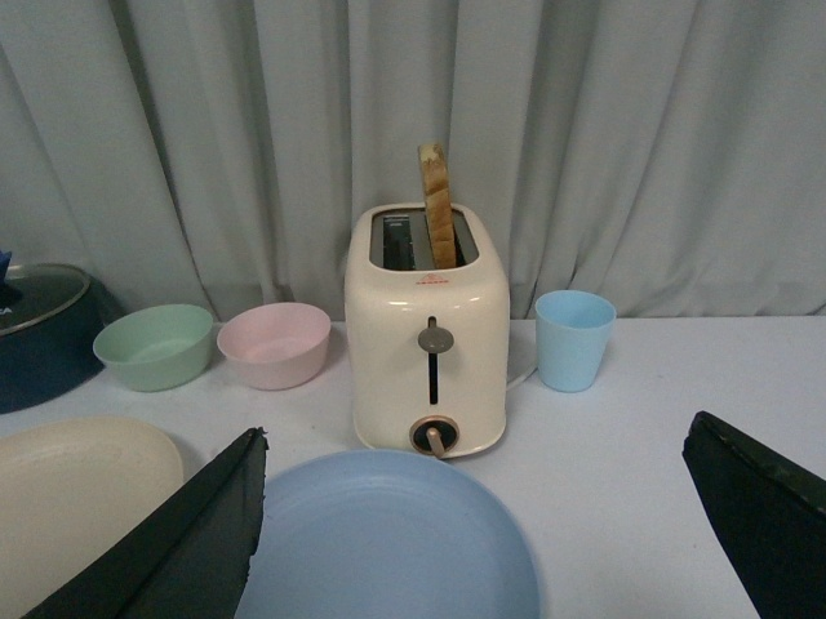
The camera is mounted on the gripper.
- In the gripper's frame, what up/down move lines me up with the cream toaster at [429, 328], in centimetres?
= down 11.6
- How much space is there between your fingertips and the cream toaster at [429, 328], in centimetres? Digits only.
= 25.6
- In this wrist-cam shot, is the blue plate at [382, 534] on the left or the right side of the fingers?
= left
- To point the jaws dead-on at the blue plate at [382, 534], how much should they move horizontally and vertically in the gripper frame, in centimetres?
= left 3.1 and down 25.2
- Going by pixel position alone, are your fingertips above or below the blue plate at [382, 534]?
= above
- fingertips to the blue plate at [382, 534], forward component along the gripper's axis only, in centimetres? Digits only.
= 16.5
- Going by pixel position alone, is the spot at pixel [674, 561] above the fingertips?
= no
